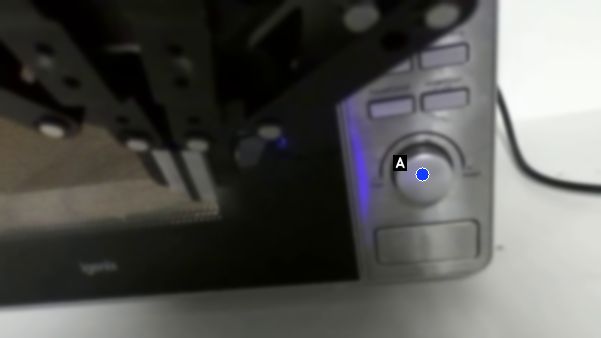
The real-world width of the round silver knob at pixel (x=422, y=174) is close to 32 mm.
